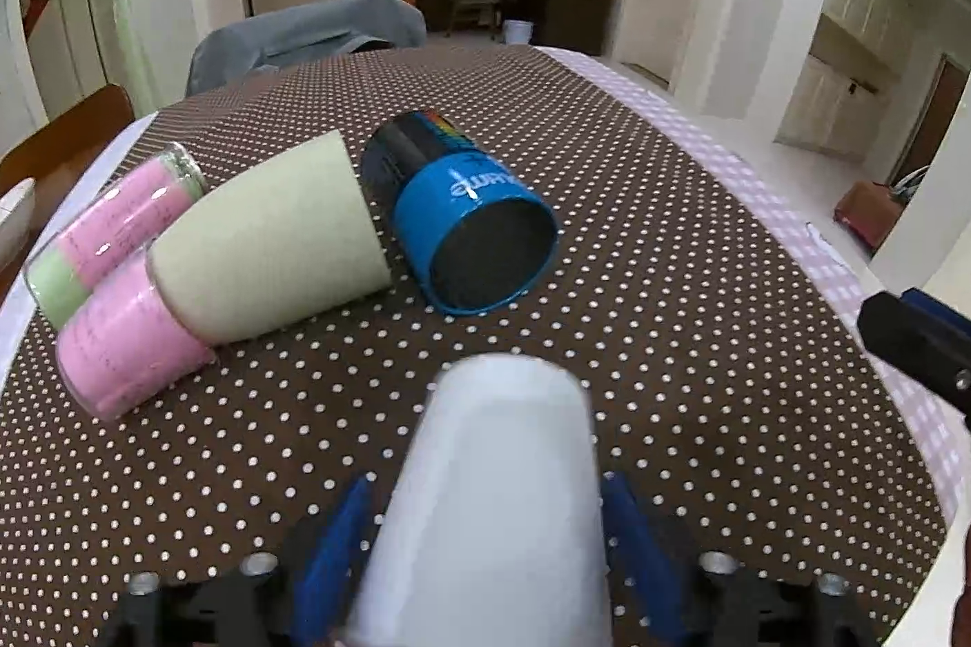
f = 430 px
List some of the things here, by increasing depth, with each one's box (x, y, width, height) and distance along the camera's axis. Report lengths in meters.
- blue and black canister: [360, 110, 198, 205], 0.147 m
- white bucket: [503, 20, 30, 25], 2.742 m

